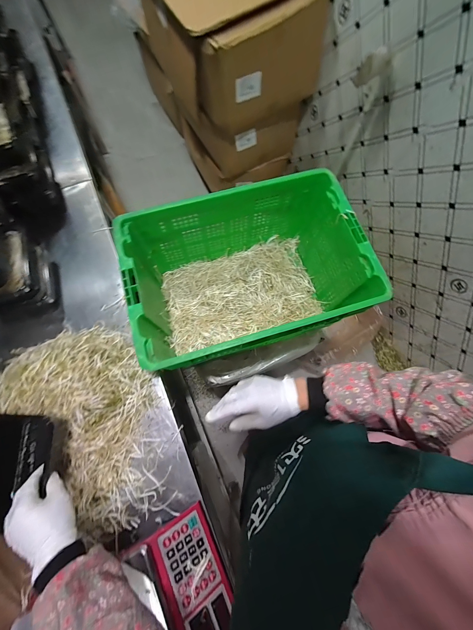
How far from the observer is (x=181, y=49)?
90.9 centimetres

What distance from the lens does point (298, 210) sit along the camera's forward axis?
0.773 meters

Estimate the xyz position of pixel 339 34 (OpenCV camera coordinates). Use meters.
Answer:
(0.373, -1.013, 0.895)

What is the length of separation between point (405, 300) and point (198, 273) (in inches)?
39.07

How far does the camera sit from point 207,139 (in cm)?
122.3

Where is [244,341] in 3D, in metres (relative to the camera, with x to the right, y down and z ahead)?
(0.017, 0.056, 0.530)

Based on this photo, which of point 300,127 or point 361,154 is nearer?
point 361,154

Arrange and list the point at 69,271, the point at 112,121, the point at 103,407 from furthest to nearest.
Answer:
1. the point at 112,121
2. the point at 69,271
3. the point at 103,407

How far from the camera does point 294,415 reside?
39.4cm

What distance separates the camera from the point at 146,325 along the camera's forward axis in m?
0.567

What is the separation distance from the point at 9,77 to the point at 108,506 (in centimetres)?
117.1

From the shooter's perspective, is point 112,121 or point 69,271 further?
point 112,121

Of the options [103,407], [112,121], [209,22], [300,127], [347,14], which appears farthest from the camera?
[112,121]

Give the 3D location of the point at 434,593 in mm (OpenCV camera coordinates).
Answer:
(131, 183, 163)

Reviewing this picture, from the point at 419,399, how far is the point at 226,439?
1.185 metres

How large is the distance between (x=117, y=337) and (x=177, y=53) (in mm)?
1120

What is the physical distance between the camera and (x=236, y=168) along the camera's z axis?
131.2cm

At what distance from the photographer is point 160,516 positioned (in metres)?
0.506

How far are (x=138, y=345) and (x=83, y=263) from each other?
334 millimetres

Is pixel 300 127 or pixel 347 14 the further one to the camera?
pixel 300 127

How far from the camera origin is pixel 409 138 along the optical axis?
33.39 inches

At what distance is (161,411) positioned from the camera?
0.566 meters

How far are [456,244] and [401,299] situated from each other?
1.253 ft
